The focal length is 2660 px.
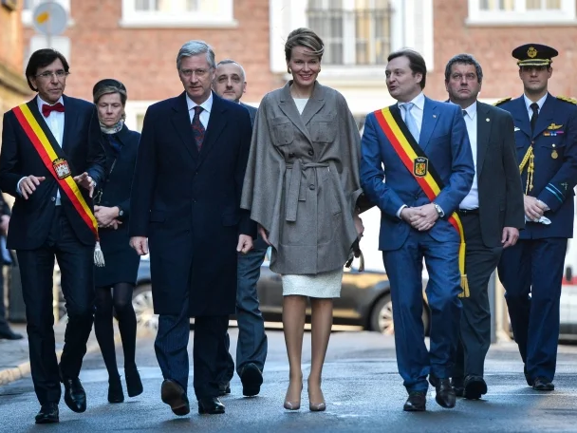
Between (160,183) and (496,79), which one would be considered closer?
(160,183)

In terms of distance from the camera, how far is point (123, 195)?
17096mm

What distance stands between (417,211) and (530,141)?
291cm

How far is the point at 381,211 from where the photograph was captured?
47.8ft

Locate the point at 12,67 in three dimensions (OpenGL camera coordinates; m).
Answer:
(-3.77, 2.03, -36.36)

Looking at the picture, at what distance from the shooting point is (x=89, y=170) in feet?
49.7

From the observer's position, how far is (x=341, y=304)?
32100mm

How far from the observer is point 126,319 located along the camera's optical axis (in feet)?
56.0

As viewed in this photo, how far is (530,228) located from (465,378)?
5.57 feet

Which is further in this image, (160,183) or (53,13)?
(53,13)

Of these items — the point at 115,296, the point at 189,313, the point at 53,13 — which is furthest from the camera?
the point at 53,13

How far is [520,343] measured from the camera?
17.4 m

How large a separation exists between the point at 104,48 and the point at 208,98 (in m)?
30.2

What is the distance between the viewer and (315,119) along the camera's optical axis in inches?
570

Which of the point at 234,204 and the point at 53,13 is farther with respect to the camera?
the point at 53,13

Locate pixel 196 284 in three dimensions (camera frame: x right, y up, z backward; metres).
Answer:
(-0.49, -0.37, -14.38)

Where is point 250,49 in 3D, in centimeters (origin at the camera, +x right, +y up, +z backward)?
(-64, 279, -4463)

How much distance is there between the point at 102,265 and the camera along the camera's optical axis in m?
16.5

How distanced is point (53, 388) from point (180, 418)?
880 mm

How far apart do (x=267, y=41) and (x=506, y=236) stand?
95.2 ft

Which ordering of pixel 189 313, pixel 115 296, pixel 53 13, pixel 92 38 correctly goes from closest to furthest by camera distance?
pixel 189 313
pixel 115 296
pixel 53 13
pixel 92 38

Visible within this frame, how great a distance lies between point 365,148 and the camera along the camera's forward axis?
14749mm

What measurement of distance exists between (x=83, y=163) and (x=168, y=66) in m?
29.5
